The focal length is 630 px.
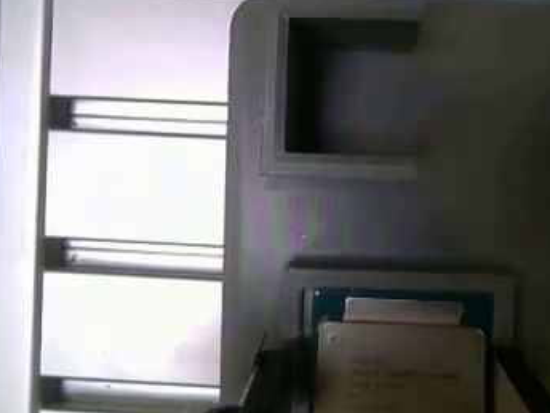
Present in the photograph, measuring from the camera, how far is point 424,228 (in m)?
0.165

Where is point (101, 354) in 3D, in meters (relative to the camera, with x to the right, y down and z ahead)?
(-0.049, 0.042, 0.186)

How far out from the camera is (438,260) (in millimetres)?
165

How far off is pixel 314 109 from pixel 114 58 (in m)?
0.058

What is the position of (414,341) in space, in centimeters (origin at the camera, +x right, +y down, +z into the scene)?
(3.5, 3.4, 15.9)

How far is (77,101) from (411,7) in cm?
10.1

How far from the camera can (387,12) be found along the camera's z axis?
0.127 m

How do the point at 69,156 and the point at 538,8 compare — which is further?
the point at 69,156

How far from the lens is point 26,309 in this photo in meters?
0.188

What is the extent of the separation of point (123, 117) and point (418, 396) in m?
0.109

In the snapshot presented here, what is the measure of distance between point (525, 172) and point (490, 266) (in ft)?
0.088

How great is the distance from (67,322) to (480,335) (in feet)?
0.374

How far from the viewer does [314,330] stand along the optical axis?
16.4cm

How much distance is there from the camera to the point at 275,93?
0.130 m

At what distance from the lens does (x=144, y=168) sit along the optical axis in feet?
0.592

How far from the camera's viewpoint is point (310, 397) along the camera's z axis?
0.537ft

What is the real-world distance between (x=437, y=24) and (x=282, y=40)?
54mm

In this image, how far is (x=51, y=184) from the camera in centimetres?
18.4

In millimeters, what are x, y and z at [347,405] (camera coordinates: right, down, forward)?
(19, 51, 162)
